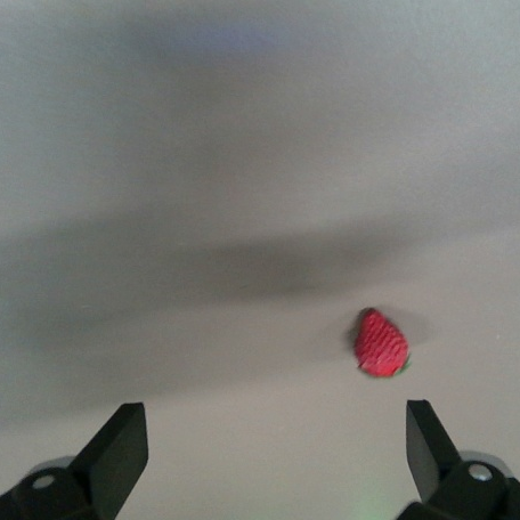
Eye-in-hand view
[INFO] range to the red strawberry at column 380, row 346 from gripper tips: 3.7 inches
